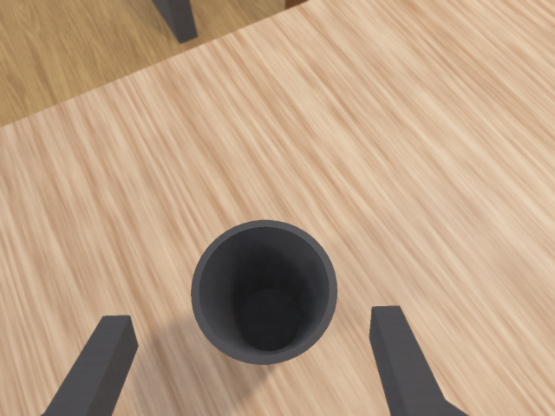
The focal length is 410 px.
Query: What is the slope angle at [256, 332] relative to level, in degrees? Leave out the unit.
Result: 0
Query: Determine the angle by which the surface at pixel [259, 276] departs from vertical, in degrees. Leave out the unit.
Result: 8
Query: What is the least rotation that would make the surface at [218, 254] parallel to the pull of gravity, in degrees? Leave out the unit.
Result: 7
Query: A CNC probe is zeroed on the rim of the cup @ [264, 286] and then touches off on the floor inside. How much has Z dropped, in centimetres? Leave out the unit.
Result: 7.6
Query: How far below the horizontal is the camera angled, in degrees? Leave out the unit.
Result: 64
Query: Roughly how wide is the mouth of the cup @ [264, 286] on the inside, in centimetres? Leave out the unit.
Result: 5.6
